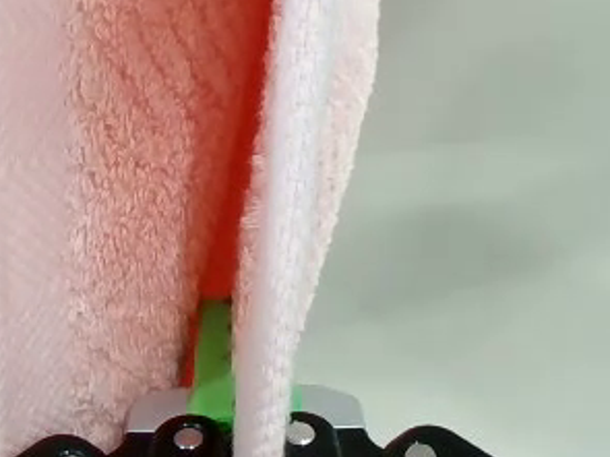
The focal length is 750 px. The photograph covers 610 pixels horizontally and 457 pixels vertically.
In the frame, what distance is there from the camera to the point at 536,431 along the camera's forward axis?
1.919 ft

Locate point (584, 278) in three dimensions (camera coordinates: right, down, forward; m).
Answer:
(0.208, 0.040, 0.536)

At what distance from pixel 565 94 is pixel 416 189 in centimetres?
12.4

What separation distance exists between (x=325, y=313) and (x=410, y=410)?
11.0cm

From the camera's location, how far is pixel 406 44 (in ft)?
1.616

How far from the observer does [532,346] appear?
55.9cm

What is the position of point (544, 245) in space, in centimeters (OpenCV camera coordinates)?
(17.5, 1.4, 53.0)

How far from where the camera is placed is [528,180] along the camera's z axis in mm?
516

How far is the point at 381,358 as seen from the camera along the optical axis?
57.5 centimetres

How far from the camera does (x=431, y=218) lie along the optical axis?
1.747 feet

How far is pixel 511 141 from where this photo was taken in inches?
19.98

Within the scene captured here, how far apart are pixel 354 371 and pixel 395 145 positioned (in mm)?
182

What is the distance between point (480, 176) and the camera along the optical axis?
20.43 inches

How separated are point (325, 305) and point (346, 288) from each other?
2.1 centimetres

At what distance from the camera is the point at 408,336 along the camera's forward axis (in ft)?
1.857

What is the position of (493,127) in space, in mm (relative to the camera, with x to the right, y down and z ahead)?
(130, -68, 505)
